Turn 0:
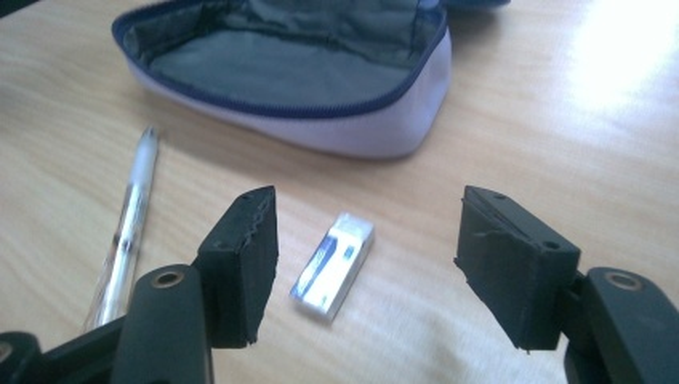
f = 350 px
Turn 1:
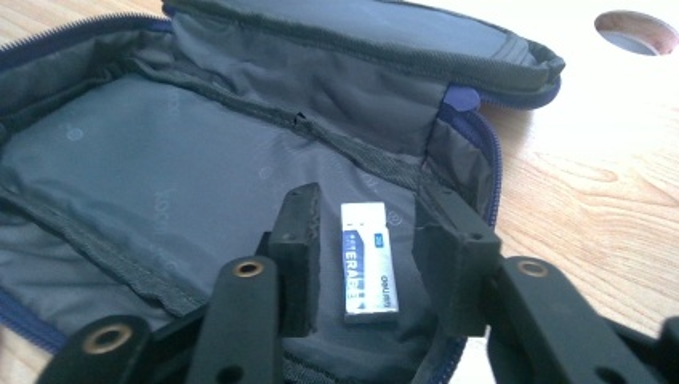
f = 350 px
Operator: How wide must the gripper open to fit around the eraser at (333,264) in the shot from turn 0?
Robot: around 0.8 inches
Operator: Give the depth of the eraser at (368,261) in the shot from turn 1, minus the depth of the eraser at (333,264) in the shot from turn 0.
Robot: -0.8 inches
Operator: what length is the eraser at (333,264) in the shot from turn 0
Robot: around 1.7 inches
